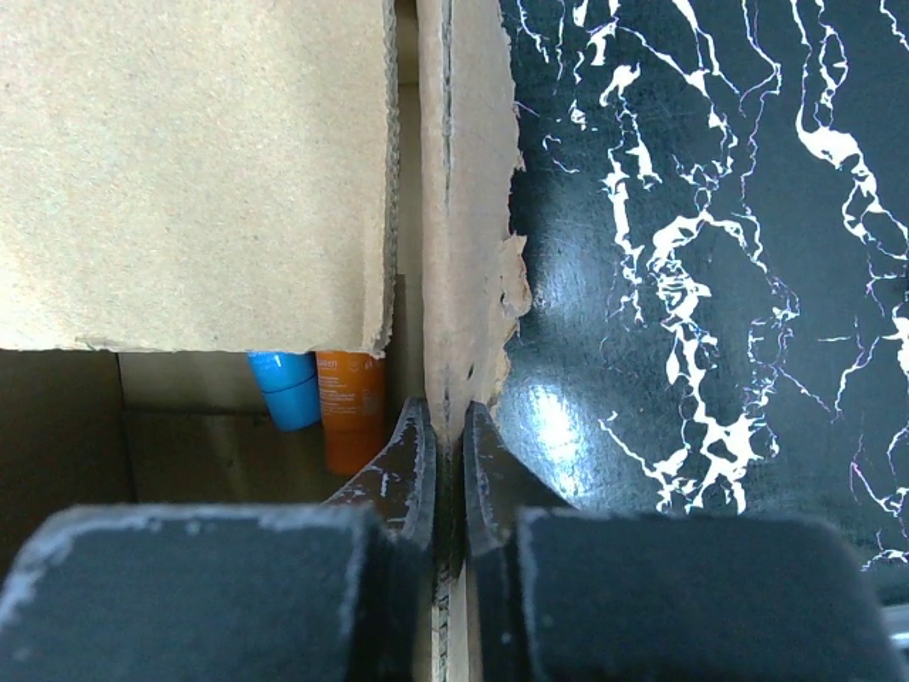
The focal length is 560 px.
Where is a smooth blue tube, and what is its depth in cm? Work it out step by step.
Location: (286, 375)
Opposite edges: (263, 392), (317, 387)
Span in the image = sqrt((317 - 263)^2 + (392 - 387)^2) = 54 px
Physical span: about 2.5 cm
Distance = focal length * physical span / span in the image = 560 * 2.5 / 54 = 25.9 cm
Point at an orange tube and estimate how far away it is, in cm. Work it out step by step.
Location: (351, 377)
Opposite edges: (321, 414), (382, 413)
Span in the image = sqrt((382 - 321)^2 + (414 - 413)^2) = 61 px
Physical span: about 2.8 cm
Distance = focal length * physical span / span in the image = 560 * 2.8 / 61 = 25.7 cm
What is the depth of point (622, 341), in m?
0.288
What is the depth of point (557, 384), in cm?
29.6
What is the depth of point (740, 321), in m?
0.281
